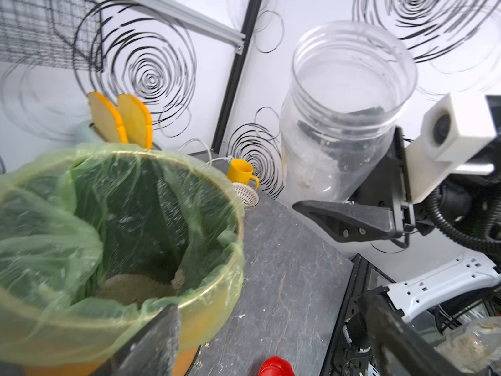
the 3d offset from hand to the red lid in hand frame
In centimetres, please.

0.2 left, 35.5 down and 14.9 forward

